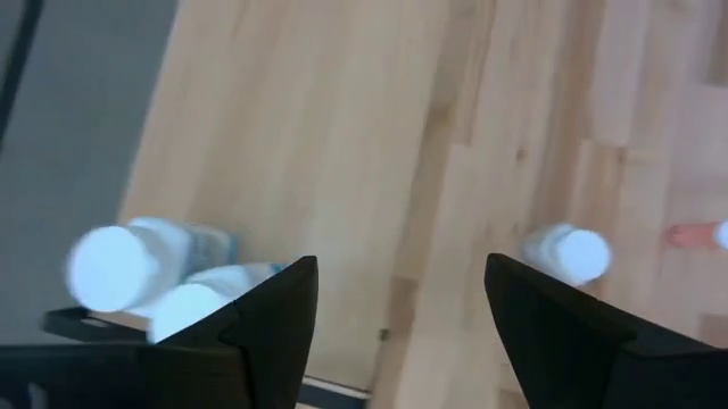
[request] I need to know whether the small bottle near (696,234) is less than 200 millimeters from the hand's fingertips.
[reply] no
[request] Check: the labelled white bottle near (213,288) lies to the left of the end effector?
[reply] yes
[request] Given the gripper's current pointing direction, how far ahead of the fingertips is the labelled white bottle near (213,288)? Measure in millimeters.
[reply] 47
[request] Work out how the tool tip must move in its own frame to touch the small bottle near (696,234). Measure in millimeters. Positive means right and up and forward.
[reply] [290, -81, 210]
